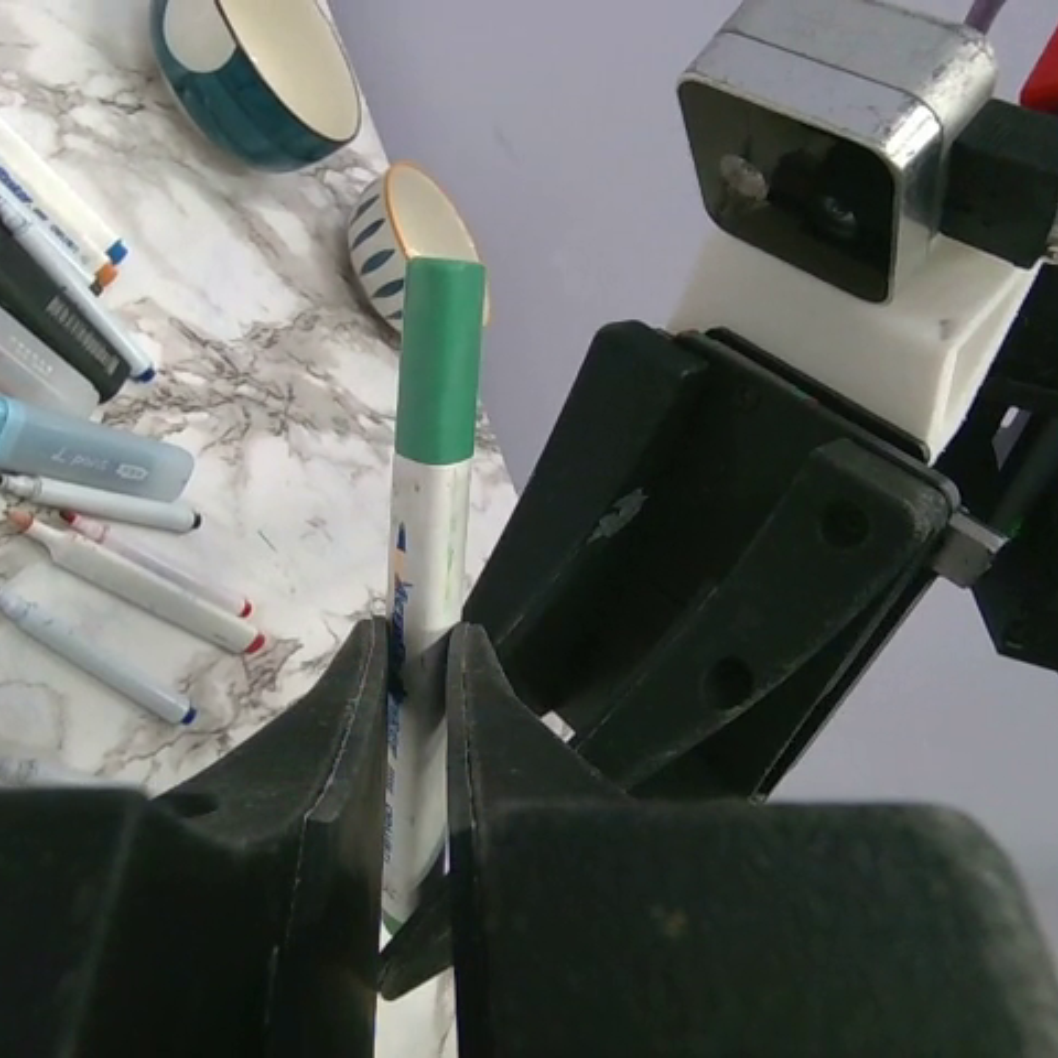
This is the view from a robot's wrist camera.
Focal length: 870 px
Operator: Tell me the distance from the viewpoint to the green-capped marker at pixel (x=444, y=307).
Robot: 124 mm.
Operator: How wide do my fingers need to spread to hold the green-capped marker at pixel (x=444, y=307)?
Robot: 12 mm.
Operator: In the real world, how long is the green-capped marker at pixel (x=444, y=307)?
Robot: 111 mm.
